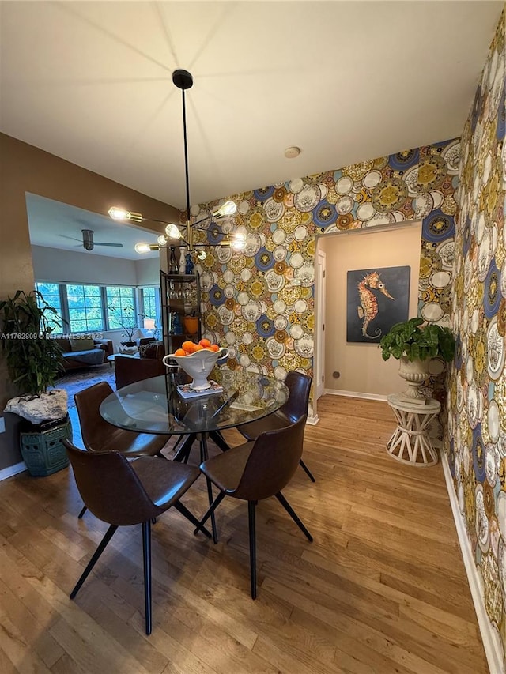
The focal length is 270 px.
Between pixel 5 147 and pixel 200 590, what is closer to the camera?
pixel 200 590

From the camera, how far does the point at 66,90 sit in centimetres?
175

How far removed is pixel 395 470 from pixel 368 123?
2.79 m

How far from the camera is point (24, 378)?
91.4 inches

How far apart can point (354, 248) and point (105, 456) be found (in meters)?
4.02

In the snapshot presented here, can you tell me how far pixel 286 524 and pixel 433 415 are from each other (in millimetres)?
1512

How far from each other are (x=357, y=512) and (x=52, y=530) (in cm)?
197

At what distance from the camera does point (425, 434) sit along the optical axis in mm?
2387

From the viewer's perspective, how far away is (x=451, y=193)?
7.79ft

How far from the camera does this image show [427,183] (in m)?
2.46

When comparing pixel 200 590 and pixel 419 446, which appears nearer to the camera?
pixel 200 590

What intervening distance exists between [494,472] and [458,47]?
2180 millimetres

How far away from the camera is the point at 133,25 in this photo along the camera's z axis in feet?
4.44

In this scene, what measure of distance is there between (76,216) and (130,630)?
4.85 meters

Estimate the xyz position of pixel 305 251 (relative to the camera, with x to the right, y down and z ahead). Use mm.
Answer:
(588, -955, 3057)

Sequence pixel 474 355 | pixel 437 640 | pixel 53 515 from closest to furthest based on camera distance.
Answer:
pixel 437 640 < pixel 474 355 < pixel 53 515

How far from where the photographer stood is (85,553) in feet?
5.12

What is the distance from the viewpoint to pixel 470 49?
151 centimetres

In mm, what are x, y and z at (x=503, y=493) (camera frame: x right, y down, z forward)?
(929, 581, 1015)

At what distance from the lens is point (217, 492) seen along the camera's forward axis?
2.12m

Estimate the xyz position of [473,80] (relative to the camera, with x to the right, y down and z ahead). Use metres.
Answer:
(1.38, -1.61, 1.71)

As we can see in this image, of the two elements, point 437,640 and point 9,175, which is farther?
point 9,175

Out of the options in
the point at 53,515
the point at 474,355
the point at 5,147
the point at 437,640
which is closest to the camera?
the point at 437,640
